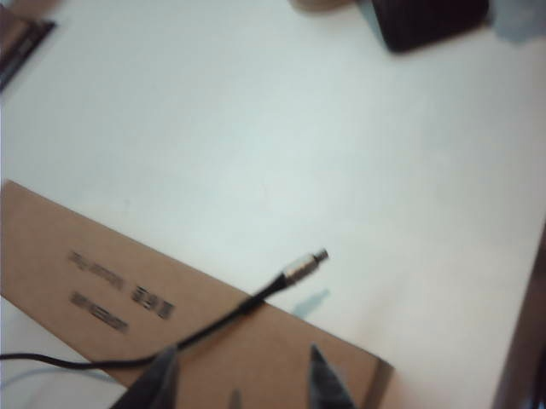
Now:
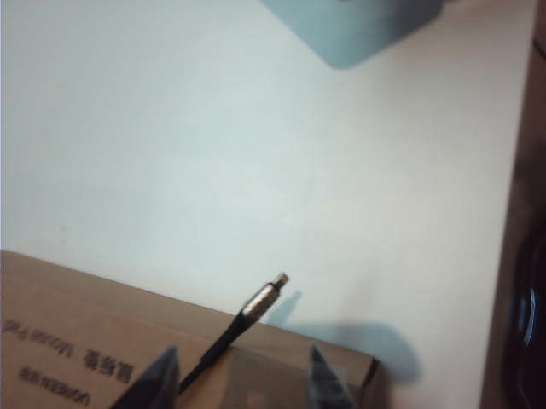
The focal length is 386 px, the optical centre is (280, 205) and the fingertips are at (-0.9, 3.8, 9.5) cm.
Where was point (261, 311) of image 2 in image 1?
[300, 277]
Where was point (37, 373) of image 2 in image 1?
[86, 300]
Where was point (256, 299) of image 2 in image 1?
[297, 264]
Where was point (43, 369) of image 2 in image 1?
[93, 297]
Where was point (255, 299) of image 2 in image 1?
[297, 264]
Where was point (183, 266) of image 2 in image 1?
[227, 249]
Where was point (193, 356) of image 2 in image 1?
[231, 301]
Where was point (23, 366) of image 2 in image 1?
[76, 292]
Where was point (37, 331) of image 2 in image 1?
[95, 264]
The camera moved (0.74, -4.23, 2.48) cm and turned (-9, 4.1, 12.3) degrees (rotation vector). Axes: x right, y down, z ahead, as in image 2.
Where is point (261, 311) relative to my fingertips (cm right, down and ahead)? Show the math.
Match in image 1: (300, 277)
Lens distortion: small
With the camera's turn undone = (300, 277) rotated by (9, -4.1, -12.3) degrees = (281, 213)
Shift in y = 213 - 311 = -98 px
Pixels from centre = 213 - 205 = 8 px
Depth = (focal length × move down - pixels from centre × move ahead) / shift = (386 × (-4.23) - 8 × 2.48) / (-98) = (-1632.78 - 19.84) / (-98) = -1652.62 / (-98) = 16.9 cm
Right of the camera = (x - centre x) × depth / focal length = (261 - 280) × 16.9 / 386 = -0.8 cm
Down from the camera = (y - centre y) × depth / focal length = (311 - 205) × 16.9 / 386 = 4.6 cm
From the fingertips = (right, down, depth) - fingertips = (-0.8, 4.6, 16.9) - (-0.9, 3.8, 9.5) = (0.1, 0.8, 7.4) cm
Is that point where the fingertips would close? no
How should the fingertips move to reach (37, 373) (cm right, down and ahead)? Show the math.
Match in image 1: (86, 300)
Lens distortion: small
With the camera's turn undone = (86, 300) rotated by (9, -4.1, -12.3) degrees = (76, 282)
Shift in y = 282 - 373 = -91 px
Pixels from centre = 282 - 205 = 77 px
Depth = (focal length × move down - pixels from centre × move ahead) / shift = (386 × (-4.23) - 77 × 2.48) / (-91) = (-1632.78 - 190.96) / (-91) = -1823.74 / (-91) = 20.0 cm
Right of the camera = (x - centre x) × depth / focal length = (37 - 280) × 20.0 / 386 = -12.6 cm
Down from the camera = (y - centre y) × depth / focal length = (373 - 205) × 20.0 / 386 = 8.7 cm
From the fingertips = (right, down, depth) - fingertips = (-12.6, 8.7, 20.0) - (-0.9, 3.8, 9.5) = (-11.7, 4.9, 10.5) cm
Is that point where the fingertips would close? no
